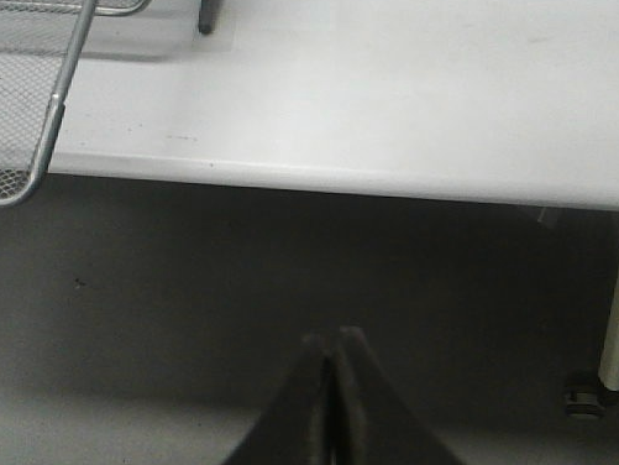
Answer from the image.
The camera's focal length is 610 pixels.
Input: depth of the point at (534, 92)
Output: 0.422 meters
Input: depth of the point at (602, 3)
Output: 0.452 meters
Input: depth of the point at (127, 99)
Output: 0.431 meters
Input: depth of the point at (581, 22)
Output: 0.445 meters
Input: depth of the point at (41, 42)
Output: 0.455 meters
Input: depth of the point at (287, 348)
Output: 1.117 meters
